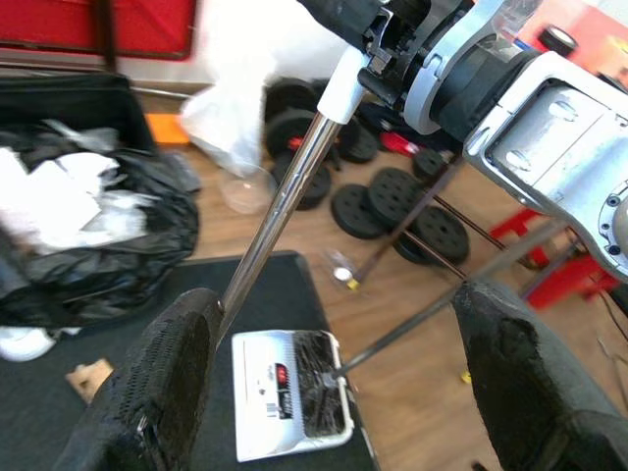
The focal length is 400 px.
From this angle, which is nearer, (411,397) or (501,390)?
(501,390)

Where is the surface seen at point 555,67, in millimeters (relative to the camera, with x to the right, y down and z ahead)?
(96, -67, 159)

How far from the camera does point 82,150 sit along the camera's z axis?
0.777 meters

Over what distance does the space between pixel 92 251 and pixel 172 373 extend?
72.2 cm

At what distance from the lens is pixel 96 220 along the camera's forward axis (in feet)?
2.379

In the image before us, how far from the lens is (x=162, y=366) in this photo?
6.9cm

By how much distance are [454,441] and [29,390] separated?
2.837ft

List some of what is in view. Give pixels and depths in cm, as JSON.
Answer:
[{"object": "weight plates", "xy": [392, 201], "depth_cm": 118.6}]

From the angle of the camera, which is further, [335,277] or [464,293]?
[335,277]

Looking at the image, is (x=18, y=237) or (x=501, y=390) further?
(x=18, y=237)

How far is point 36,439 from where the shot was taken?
0.645 m

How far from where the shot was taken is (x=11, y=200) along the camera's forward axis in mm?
686

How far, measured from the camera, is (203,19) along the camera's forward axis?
102.0 centimetres

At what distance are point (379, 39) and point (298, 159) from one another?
82mm

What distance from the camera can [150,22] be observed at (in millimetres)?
937

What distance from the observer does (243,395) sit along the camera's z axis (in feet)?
2.580

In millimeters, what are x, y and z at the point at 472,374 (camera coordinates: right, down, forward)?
(34, 31, 87)

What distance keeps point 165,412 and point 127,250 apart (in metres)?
0.724
